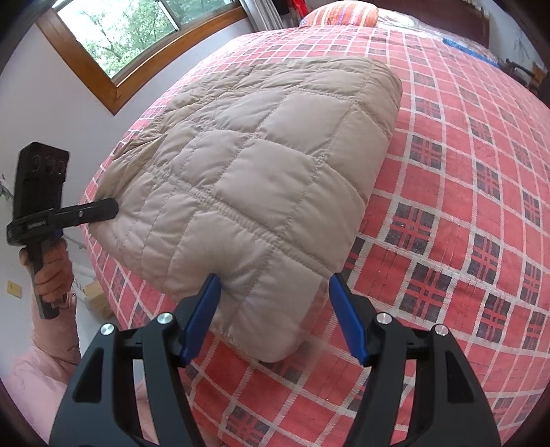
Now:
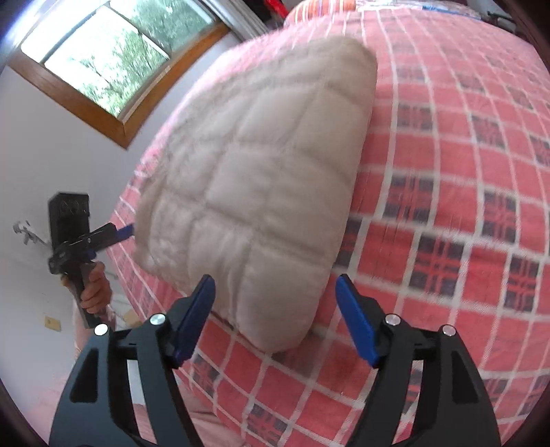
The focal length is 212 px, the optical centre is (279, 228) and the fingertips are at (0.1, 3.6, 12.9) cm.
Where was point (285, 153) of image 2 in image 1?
[318, 163]
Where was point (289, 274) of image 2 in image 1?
[305, 287]
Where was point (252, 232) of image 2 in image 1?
[274, 239]
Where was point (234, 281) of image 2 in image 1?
[244, 284]
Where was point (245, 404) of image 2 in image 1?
[226, 405]
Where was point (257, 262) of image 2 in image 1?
[275, 269]
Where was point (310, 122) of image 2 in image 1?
[343, 138]
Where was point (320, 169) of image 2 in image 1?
[346, 187]
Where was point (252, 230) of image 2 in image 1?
[275, 236]
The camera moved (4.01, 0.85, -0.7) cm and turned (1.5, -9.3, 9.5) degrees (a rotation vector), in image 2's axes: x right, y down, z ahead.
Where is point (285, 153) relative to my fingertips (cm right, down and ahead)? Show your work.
Same point in image 1: (318, 163)
Lens distortion: small
Without the rotation = (318, 163) rotated by (-1.5, 9.3, -9.5) degrees = (343, 158)
Parallax in x = 343 − 285 = 58 px
Pixels from centre = 343 − 279 = 64 px
Depth = (focal length × move right − pixels from centre × move ahead) ÷ parallax = (212 × 4.01 − 64 × (-0.7)) ÷ 58 = (850.12 − (-44.8)) ÷ 58 = 894.92 ÷ 58 = 15.4 cm
Right of the camera ≈ 0.4 cm
Down from the camera ≈ -5.7 cm
Offset = (right, down, depth) − fingertips = (0.4, -5.7, 15.4) − (0.1, 3.6, 12.9) = (0.3, -9.3, 2.5) cm
Between the fingers? no
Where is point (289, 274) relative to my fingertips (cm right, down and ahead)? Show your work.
Same point in image 1: (305, 287)
Lens distortion: small
Without the rotation = (305, 287) rotated by (-1.5, 9.3, -9.5) degrees = (352, 287)
Parallax in x = 352 − 289 = 63 px
Pixels from centre = 352 − 279 = 73 px
Depth = (focal length × move right − pixels from centre × move ahead) ÷ parallax = (212 × 4.01 − 73 × (-0.7)) ÷ 63 = (850.12 − (-51.1)) ÷ 63 = 901.22 ÷ 63 = 14.3 cm
Right of the camera = (x − centre x) × depth ÷ focal length = (289 − 279) × 14.3 ÷ 212 = 0.7 cm
Down from the camera = (y − centre y) × depth ÷ focal length = (274 − 228) × 14.3 ÷ 212 = 3.1 cm
Offset = (right, down, depth) − fingertips = (0.7, 3.1, 14.3) − (0.1, 3.6, 12.9) = (0.6, -0.5, 1.4) cm
Between the fingers? maybe
